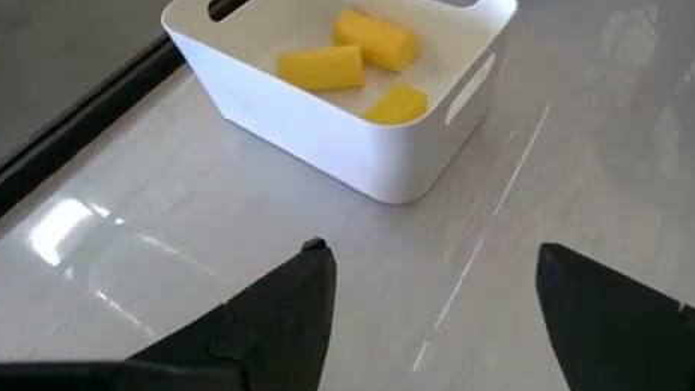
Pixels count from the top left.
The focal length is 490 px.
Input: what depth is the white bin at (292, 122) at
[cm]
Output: 30 centimeters
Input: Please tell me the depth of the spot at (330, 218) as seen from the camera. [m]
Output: 0.31 meters
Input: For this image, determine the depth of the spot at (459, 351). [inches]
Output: 10 inches
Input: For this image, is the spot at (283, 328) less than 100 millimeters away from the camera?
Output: yep
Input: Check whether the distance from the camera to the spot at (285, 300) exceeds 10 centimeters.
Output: nope
